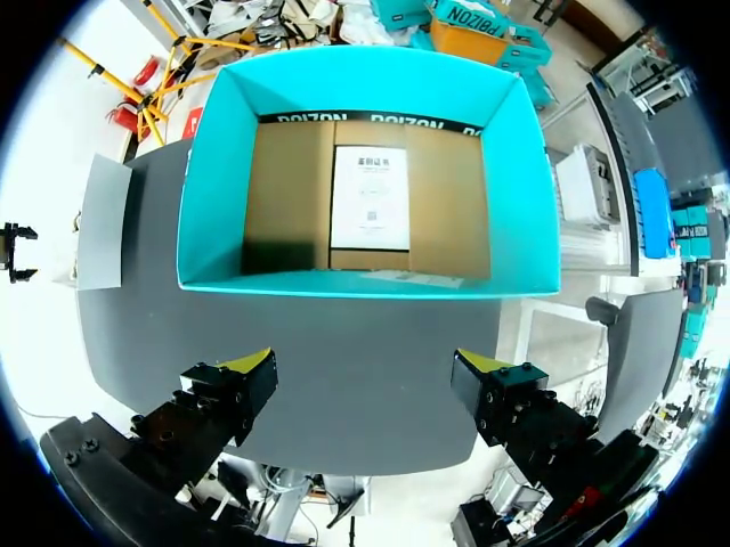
the white paper sheet broader than 50 mm
Answer yes or no.
=> Yes
Which of the white paper sheet and the teal box is at the greater distance from the camera?
=> The white paper sheet
Not the pixel distance, the real one: how far is the teal box @ (217, 172) from the white paper sheet @ (372, 198) in mm?
=> 223 mm
